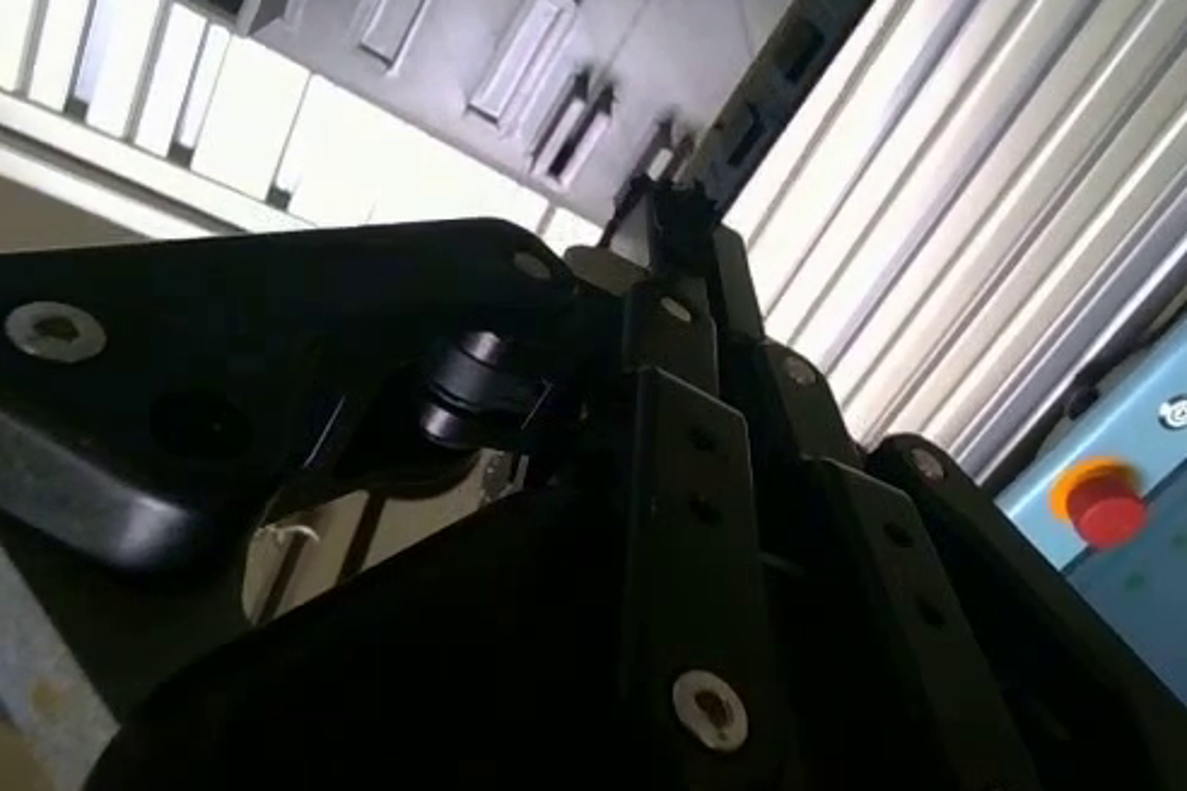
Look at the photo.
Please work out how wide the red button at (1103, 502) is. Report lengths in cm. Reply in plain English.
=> The physical width of the red button at (1103, 502) comes out to 2.7 centimetres.
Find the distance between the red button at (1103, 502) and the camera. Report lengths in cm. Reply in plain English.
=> In camera coordinates, the red button at (1103, 502) has a depth of 38.2 centimetres.
